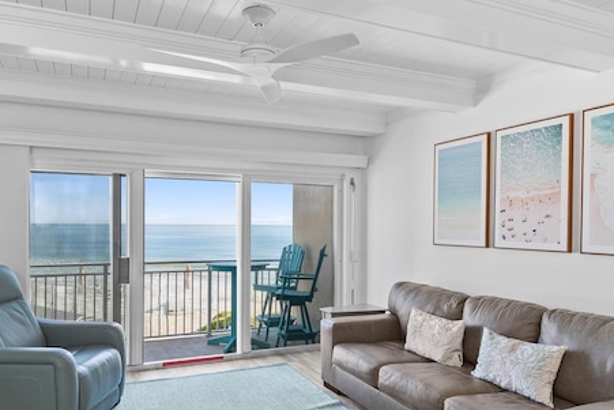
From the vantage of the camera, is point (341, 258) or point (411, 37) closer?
point (411, 37)

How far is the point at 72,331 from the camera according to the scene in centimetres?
352

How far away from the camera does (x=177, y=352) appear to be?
16.0 ft

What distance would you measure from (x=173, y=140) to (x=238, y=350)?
2.19 meters

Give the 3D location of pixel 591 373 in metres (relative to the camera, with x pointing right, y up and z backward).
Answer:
(1.49, -0.89, -2.58)

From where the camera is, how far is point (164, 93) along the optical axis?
409cm

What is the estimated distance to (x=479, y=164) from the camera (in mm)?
3891

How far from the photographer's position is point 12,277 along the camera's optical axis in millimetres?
3469

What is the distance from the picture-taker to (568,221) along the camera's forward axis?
3.17 metres

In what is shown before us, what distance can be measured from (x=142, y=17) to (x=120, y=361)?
234 cm

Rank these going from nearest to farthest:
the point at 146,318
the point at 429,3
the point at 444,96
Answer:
the point at 429,3 < the point at 444,96 < the point at 146,318

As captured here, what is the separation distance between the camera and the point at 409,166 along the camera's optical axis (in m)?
4.76

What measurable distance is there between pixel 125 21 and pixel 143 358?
3.09 meters

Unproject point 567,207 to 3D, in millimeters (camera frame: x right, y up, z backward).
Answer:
(1654, -23, -3171)

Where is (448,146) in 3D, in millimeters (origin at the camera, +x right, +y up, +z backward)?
(1204, 494, -4226)

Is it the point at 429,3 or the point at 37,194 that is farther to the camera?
the point at 37,194

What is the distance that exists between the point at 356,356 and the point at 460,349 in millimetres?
741

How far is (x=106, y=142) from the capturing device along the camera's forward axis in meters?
4.18

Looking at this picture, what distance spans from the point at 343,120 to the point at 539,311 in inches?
101

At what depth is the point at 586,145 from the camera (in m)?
3.08

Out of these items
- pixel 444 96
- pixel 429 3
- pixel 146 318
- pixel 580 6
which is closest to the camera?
pixel 429 3

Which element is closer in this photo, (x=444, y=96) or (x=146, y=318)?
(x=444, y=96)

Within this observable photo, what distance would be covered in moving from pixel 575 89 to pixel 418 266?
200 centimetres
